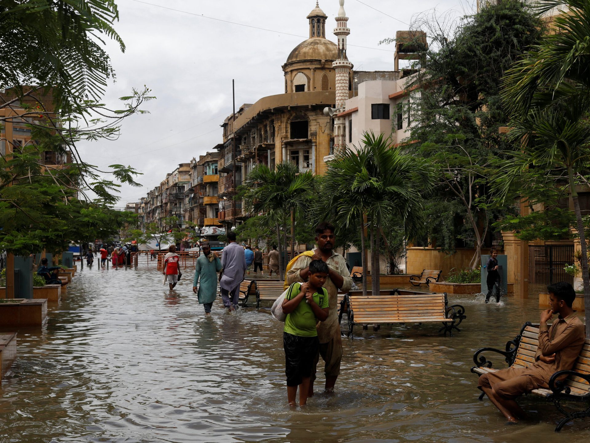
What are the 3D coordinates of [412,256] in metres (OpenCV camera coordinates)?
(6.10, 1.81, 39.48)

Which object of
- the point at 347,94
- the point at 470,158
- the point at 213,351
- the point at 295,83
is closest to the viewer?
the point at 213,351

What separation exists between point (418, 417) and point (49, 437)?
3505mm

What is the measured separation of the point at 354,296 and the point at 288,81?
2407 inches

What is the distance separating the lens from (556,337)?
7.30 meters

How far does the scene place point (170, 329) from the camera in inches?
630

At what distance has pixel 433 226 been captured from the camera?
32.8 meters

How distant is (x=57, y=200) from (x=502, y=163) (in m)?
10.7

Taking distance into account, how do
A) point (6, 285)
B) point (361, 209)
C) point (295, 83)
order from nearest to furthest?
point (361, 209) → point (6, 285) → point (295, 83)

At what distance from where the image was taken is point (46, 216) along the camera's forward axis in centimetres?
827

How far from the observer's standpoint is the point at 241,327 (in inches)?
641

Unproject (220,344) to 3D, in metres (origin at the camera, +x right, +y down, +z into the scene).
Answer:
(-1.32, 2.17, 13.61)

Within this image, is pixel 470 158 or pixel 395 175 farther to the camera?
pixel 470 158

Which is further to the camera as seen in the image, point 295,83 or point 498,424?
point 295,83

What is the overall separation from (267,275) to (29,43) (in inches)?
1600

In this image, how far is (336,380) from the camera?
9775mm

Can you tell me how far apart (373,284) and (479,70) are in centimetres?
1897

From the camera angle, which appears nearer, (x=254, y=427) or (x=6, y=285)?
(x=254, y=427)

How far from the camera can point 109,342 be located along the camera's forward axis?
13994mm

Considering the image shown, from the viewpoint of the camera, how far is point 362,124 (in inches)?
1950

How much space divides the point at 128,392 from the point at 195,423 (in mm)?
1858

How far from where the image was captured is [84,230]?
64.2 feet

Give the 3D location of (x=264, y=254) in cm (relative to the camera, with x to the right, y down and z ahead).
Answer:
(-241, 264, 6127)
